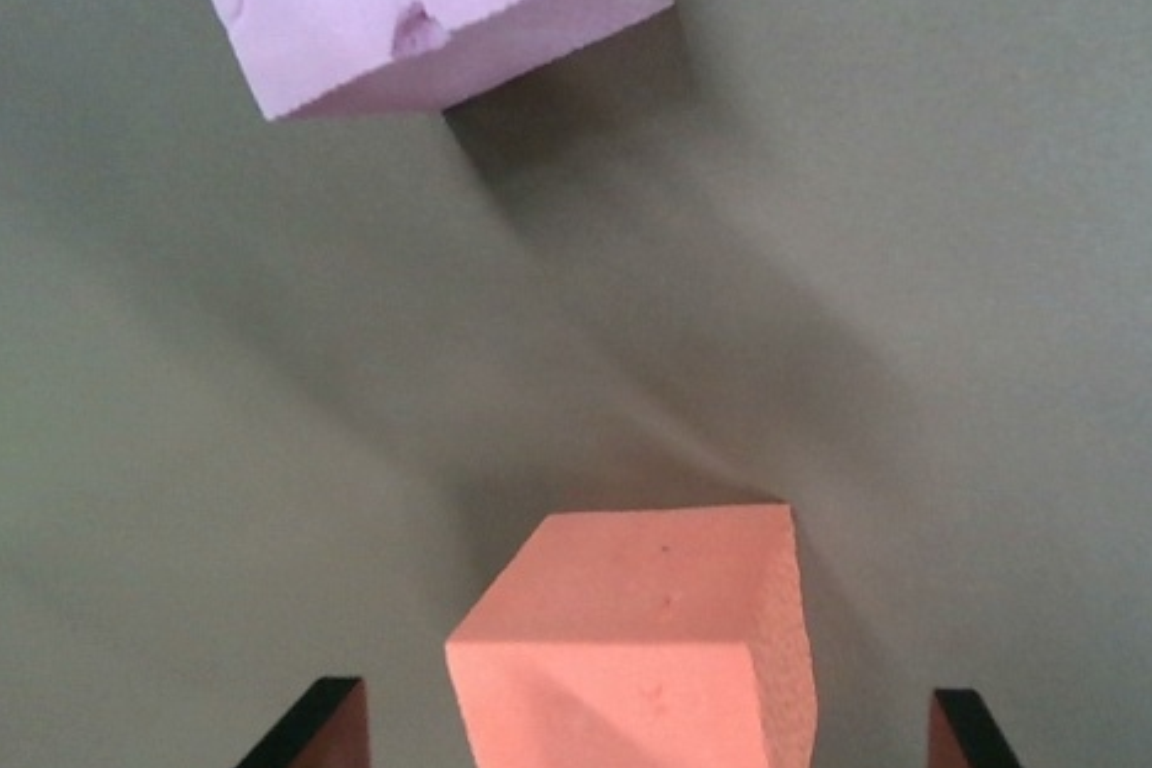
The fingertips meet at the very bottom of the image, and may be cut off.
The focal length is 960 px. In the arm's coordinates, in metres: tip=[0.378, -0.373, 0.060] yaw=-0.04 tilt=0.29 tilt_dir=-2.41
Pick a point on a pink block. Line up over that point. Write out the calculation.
Pink block: at (633, 660)
Going straight down, the gripper lands at: (660, 710)
Gap right in the picture ~ -0.005 m
Gap up in the picture ~ 0.009 m
Picture right, in the arm's axes = (cos(yaw), sin(yaw)) = (cos(-0.04), sin(-0.04)) = (0.999, -0.040)
Picture up, in the arm's axes = (-sin(yaw), cos(yaw)) = (0.040, 0.999)
Move = gap right * picture right + gap up * picture up = -0.005 * (0.999, -0.040) + 0.009 * (0.040, 0.999) = (-0.005, 0.009) m
Target = tip + move = (0.378, -0.373) + (-0.005, 0.009) = (0.373, -0.364) m
Distance to move = sqrt((-0.005)**2 + 0.009**2) = 0.010 m
Lined up before the move (within 0.02 m)? 0.010 < 0.02, so yes
